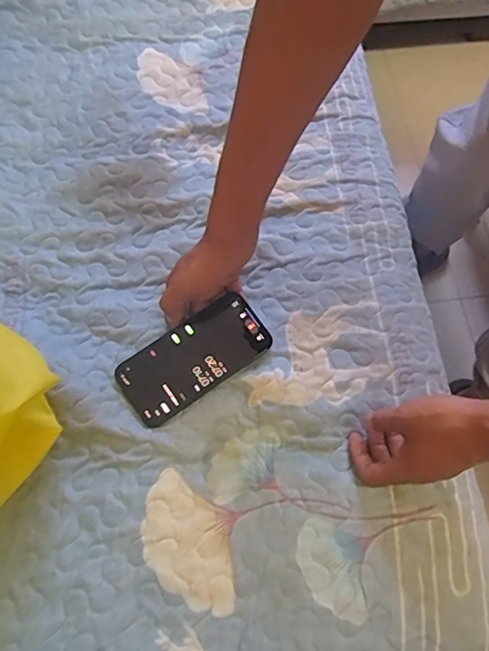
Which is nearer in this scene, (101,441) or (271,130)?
(271,130)

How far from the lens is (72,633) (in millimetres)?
432

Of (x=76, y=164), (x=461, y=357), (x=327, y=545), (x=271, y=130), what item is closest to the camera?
(x=271, y=130)

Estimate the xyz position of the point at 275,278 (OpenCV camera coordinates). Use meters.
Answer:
(0.036, -0.054, 0.576)

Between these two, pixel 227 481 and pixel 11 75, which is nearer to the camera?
pixel 227 481

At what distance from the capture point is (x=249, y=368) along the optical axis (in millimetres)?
535

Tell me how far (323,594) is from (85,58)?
2.346 ft

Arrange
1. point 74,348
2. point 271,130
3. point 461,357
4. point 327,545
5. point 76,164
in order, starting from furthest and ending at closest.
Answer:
1. point 461,357
2. point 76,164
3. point 74,348
4. point 327,545
5. point 271,130

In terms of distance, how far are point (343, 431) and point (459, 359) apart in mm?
568

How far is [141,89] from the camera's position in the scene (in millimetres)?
674

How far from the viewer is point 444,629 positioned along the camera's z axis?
44.7 centimetres

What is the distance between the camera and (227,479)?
500mm

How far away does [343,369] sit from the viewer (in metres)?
0.531

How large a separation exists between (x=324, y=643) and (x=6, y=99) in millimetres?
716

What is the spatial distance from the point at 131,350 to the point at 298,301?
18.9 centimetres

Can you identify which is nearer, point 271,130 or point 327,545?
point 271,130

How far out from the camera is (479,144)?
1.790 feet

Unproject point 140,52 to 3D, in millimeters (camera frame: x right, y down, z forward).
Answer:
(-143, -376, 697)

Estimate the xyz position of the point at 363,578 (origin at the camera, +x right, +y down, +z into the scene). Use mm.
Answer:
(107, 229, 458)

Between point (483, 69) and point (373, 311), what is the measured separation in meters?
1.023

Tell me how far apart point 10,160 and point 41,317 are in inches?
8.75

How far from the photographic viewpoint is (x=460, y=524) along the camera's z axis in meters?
0.482

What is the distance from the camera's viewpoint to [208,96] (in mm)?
672
